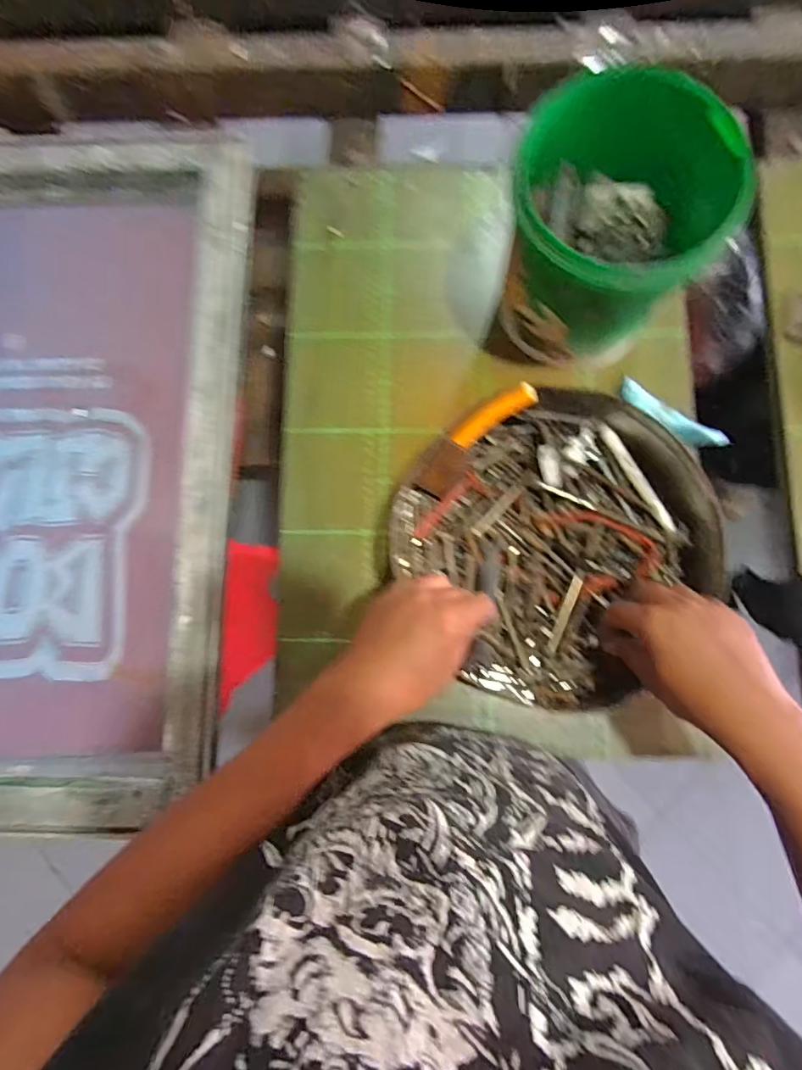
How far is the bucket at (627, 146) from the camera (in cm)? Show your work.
Edge pixels: (605, 70), (605, 353)
True size ~ 24.2 cm
Apparent size = 353 - 70 = 283 px
Focal length ~ 510 px
Distance = focal length * true size / apparent size = 510 * 24.2 / 283 = 43.6 cm
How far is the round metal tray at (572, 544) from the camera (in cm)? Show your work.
Edge pixels: (386, 547), (724, 547)
True size ~ 30.3 cm
Apparent size = 724 - 386 = 338 px
Distance = focal length * true size / apparent size = 510 * 30.3 / 338 = 45.7 cm
